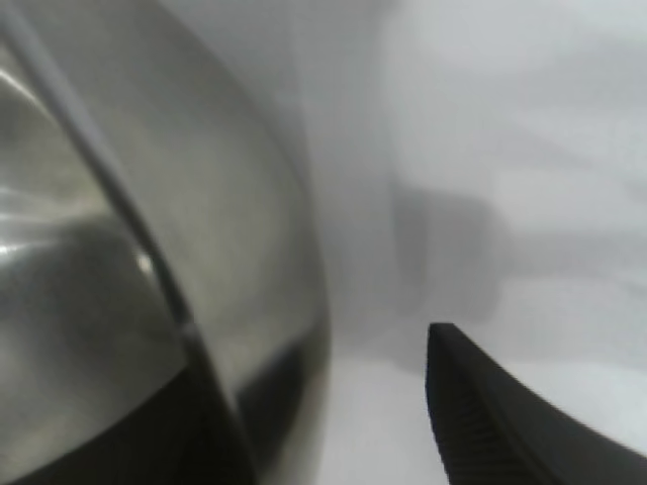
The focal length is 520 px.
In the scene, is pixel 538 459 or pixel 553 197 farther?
pixel 553 197

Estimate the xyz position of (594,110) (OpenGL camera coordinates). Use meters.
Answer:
(0.058, 0.026, -0.114)

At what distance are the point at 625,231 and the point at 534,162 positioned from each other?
25 millimetres

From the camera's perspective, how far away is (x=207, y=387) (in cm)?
9.0

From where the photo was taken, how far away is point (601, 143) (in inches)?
4.52

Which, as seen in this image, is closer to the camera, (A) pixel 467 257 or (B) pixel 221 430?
(B) pixel 221 430

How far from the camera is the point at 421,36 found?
123mm

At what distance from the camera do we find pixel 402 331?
0.468 ft

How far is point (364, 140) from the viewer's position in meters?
0.13

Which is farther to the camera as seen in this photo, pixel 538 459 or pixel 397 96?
pixel 397 96

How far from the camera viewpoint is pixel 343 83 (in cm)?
13.3

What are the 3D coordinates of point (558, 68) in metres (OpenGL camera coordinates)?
(0.051, 0.036, -0.114)

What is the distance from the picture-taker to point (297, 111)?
13.9 cm

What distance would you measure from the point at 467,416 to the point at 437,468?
0.07 metres

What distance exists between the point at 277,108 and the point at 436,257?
58 millimetres

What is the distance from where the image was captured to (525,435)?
0.242 feet

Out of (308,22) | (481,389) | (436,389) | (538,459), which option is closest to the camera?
(538,459)

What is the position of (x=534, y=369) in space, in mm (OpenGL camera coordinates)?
(52, -35, -132)

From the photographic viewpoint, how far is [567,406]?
0.431 ft

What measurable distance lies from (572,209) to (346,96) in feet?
0.20

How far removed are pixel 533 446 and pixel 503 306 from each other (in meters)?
0.06

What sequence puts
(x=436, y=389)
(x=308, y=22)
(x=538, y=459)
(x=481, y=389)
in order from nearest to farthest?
(x=538, y=459) < (x=481, y=389) < (x=436, y=389) < (x=308, y=22)

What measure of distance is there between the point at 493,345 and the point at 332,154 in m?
0.07
